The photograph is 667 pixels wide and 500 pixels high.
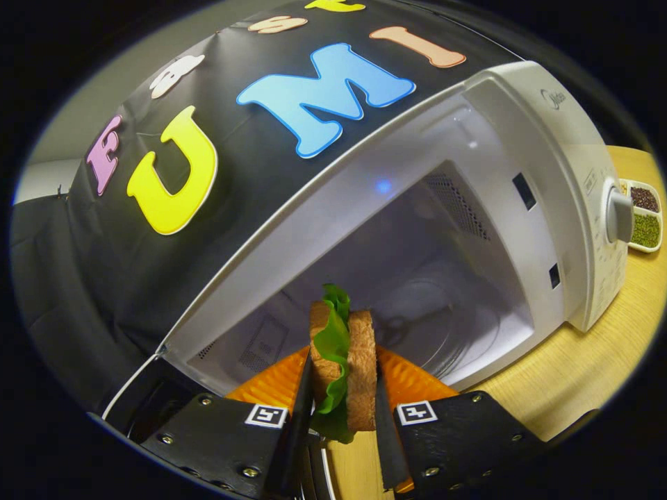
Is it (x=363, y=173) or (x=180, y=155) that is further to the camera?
(x=180, y=155)

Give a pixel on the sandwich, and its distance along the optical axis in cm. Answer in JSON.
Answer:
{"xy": [342, 368], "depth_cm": 10.5}

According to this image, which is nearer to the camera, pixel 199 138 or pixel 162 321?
pixel 199 138

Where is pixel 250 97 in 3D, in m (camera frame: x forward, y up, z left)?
(0.366, 0.397, 0.192)

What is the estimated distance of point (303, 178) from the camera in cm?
40.7

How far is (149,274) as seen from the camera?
0.46 meters

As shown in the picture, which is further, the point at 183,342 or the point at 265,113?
the point at 265,113

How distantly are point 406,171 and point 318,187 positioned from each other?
1.57 inches

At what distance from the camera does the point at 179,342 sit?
13.9 centimetres

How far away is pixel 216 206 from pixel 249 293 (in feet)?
1.28

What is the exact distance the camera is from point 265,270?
0.11 m

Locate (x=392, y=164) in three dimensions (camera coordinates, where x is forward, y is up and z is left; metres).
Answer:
(0.088, 0.042, -0.026)

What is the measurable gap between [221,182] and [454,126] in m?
0.45

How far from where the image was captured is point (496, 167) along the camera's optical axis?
8.5 centimetres

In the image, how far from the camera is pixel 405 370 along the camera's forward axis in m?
0.10

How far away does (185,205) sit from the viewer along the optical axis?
1.351 ft

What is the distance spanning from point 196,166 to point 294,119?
0.24 m

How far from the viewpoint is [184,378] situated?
1.606 ft

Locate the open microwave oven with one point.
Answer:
(447, 278)
